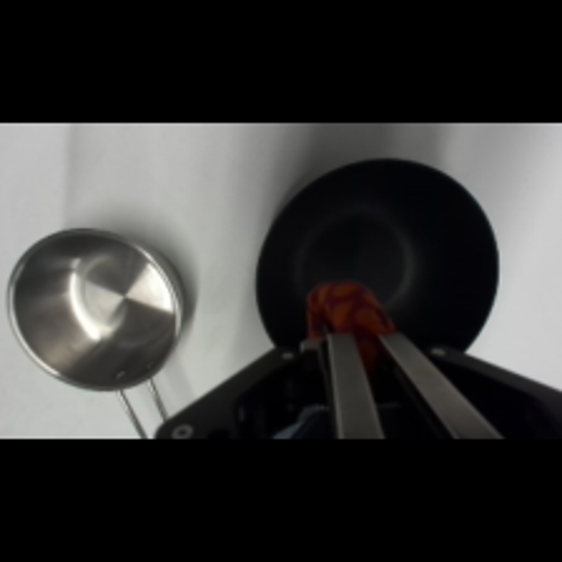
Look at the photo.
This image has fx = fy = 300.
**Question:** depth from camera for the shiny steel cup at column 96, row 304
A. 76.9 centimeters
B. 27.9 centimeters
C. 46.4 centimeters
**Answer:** B. 27.9 centimeters

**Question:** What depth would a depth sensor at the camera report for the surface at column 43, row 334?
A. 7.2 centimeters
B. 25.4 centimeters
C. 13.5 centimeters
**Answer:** B. 25.4 centimeters

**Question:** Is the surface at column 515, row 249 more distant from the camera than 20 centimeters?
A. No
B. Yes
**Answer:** B. Yes

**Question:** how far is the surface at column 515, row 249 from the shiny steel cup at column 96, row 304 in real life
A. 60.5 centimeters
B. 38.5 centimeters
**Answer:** B. 38.5 centimeters

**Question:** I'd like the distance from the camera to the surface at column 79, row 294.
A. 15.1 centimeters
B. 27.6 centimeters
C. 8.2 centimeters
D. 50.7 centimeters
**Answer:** B. 27.6 centimeters

